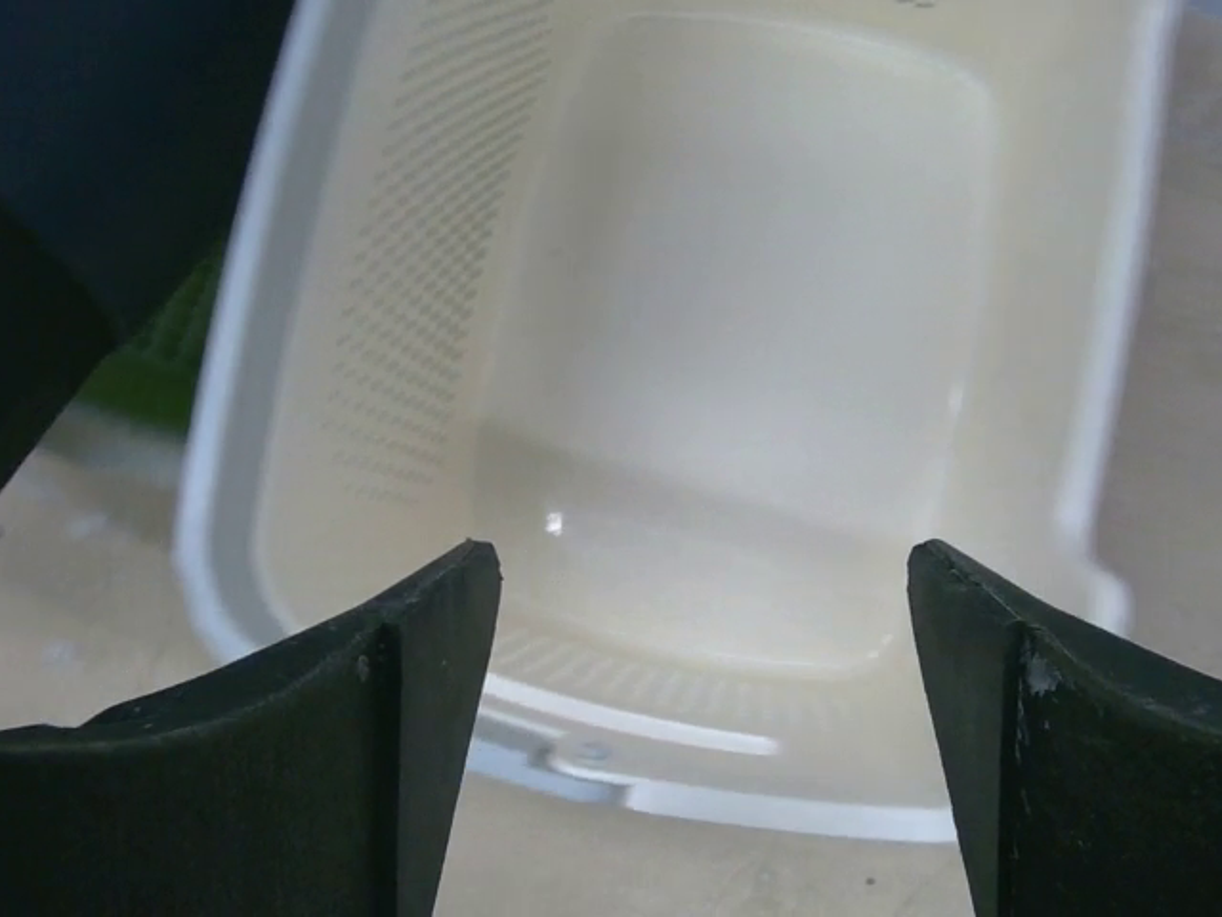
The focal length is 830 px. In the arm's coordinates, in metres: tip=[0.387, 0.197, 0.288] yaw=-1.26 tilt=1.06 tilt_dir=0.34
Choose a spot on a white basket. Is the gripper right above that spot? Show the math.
White basket: at (674, 310)
Where the gripper would land: (733, 588)
Offset right in the picture ~ -0.030 m
Offset up in the picture ~ 0.145 m
Picture right, in the arm's axes = (cos(yaw), sin(yaw)) = (cos(-1.26), sin(-1.26)) = (0.306, -0.952)
Picture up, in the arm's axes = (-sin(yaw), cos(yaw)) = (0.952, 0.306)
Move = offset right * picture right + offset up * picture up = -0.030 * (0.306, -0.952) + 0.145 * (0.952, 0.306) = (0.129, 0.073) m
Target = tip + move = (0.387, 0.197) + (0.129, 0.073) = (0.516, 0.270) m
Distance to move = sqrt(0.129**2 + 0.073**2) = 0.148 m
Lined up (within 0.02 m)? 0.148 >= 0.02, so no
